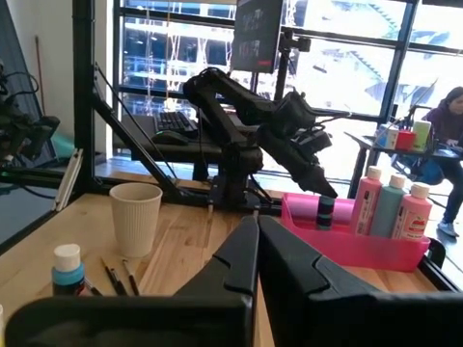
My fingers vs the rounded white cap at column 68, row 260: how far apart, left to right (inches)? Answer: left 7.5 in
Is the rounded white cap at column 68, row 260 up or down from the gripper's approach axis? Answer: down
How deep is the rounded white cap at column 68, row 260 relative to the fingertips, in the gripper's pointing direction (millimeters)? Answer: 189 mm
